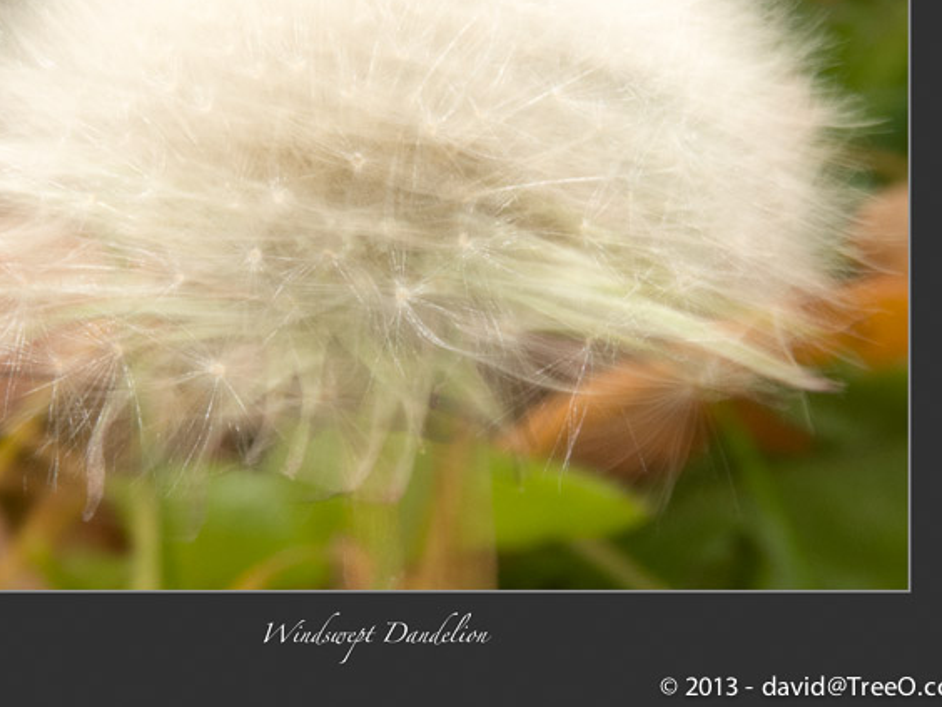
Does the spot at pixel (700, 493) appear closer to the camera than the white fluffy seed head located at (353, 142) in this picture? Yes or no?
No.
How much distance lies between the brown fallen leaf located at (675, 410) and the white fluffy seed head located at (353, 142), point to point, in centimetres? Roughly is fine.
2 centimetres.
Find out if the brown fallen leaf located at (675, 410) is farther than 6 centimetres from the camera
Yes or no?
Yes.
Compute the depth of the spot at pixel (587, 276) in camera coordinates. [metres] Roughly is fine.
0.08 metres.
